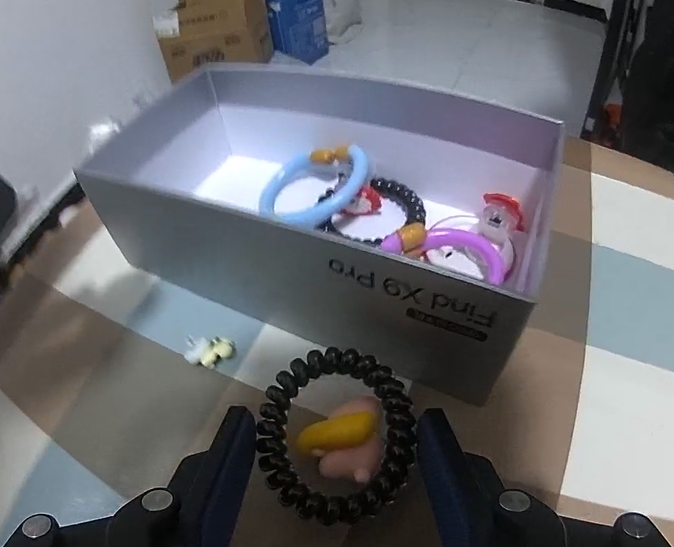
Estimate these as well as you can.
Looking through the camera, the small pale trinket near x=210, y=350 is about 6.1 inches away.
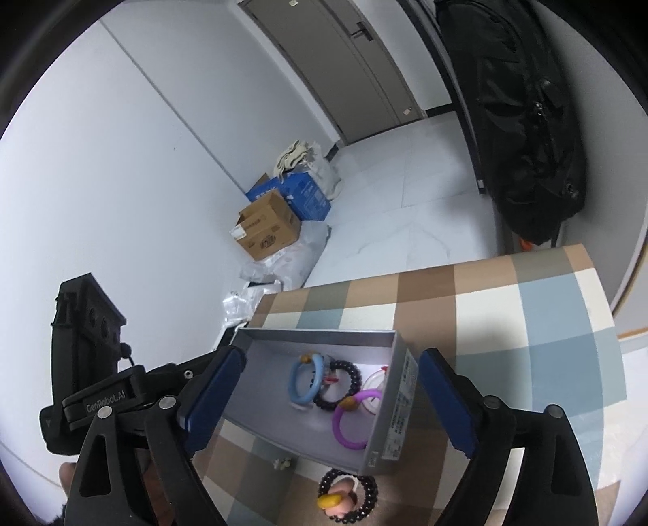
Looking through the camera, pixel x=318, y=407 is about 8.4 inches away.
